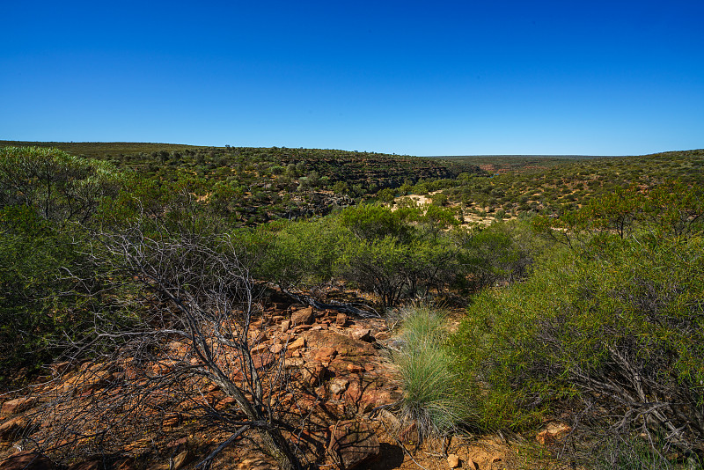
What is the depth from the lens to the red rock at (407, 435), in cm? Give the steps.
Opposite edges: (413, 422), (413, 445)
Real span across the view ≈ 32.7 cm
Span in pixels = 445 - 422 = 23 px
Focal length ≈ 290 px
Distance from the camera = focal length × real span / span in pixels = 290 × 32.7 / 23 = 412.3 cm
